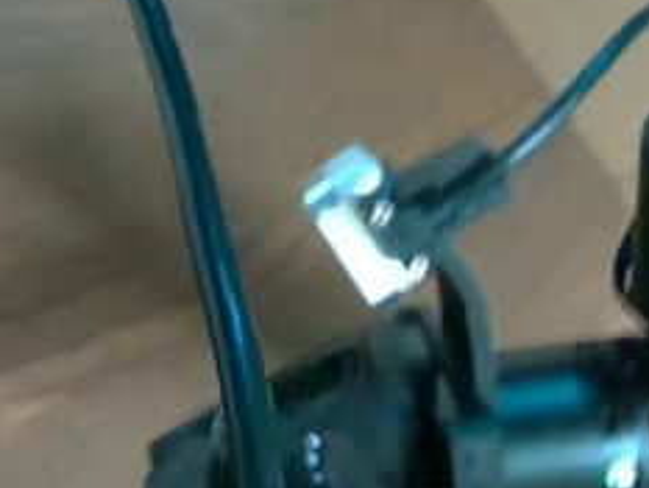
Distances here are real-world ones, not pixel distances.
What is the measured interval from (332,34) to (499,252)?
0.23 m

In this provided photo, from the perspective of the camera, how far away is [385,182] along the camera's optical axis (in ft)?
0.84

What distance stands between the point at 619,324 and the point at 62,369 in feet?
1.74

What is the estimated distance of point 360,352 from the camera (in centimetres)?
29.7

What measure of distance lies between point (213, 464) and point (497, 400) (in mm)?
191

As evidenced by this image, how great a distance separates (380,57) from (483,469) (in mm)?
592

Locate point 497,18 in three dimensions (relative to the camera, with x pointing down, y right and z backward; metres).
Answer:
(-0.241, 0.182, -0.958)

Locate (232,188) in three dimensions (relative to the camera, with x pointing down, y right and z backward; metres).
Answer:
(-0.038, -0.063, -0.610)

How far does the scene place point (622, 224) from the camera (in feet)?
2.99

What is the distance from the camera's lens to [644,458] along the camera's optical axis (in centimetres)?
27.0

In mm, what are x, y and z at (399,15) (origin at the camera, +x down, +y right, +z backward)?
(-215, 70, -844)

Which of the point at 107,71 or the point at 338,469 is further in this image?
the point at 107,71

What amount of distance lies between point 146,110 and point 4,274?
0.17m

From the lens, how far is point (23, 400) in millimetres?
457

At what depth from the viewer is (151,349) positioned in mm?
515

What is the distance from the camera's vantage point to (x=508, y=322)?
2.395ft

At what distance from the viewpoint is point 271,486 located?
0.286 ft

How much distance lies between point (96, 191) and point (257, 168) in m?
0.13

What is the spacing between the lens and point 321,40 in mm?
751
